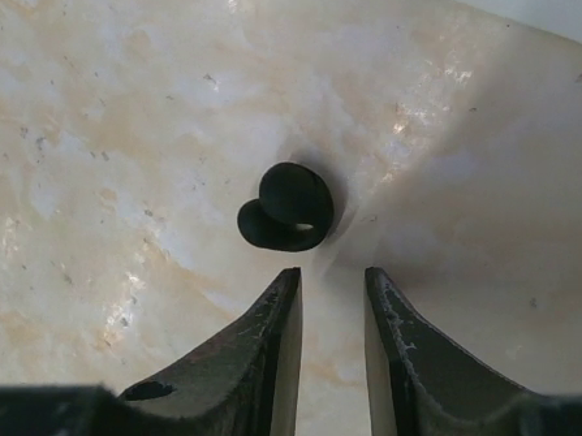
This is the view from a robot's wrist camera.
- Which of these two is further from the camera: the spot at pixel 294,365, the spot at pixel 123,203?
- the spot at pixel 123,203
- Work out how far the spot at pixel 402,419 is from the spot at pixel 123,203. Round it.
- approximately 5 inches
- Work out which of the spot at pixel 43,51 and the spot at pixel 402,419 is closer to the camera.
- the spot at pixel 402,419
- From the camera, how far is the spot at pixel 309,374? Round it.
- approximately 7 inches
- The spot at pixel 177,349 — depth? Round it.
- approximately 8 inches
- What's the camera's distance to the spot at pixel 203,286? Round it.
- approximately 7 inches
